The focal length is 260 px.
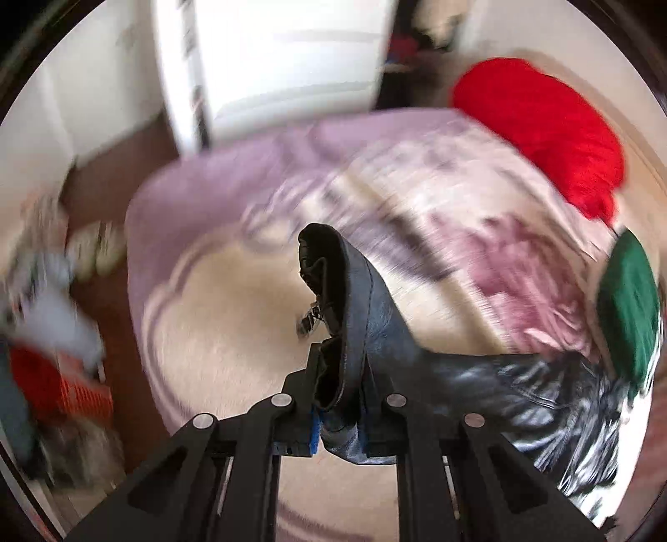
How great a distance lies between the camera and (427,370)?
0.719 ft

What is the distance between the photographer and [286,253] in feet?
1.052

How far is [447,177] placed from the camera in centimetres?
45.8

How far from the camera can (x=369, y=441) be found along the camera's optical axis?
0.064 m

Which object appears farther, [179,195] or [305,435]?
[179,195]

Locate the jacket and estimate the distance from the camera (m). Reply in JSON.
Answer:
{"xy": [542, 396], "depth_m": 0.205}

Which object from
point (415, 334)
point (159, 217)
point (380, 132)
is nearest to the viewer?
point (415, 334)

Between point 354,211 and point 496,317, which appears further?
point 354,211

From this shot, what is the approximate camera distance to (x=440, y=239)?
0.357m

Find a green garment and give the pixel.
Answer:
[625,300]

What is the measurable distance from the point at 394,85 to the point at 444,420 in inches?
64.66

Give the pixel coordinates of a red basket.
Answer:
(63, 388)

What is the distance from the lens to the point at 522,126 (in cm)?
54.8

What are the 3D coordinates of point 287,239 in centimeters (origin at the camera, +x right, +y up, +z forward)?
(-6.8, 5.9, 33.5)

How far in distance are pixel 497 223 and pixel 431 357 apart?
0.326m

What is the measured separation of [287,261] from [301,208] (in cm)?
10.2

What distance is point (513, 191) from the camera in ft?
1.561

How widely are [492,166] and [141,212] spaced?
783 millimetres

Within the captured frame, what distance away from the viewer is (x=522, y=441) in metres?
0.179

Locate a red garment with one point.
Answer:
[542, 125]

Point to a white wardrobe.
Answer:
(271,63)

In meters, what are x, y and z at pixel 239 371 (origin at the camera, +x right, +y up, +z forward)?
(-0.100, -0.088, 0.234)
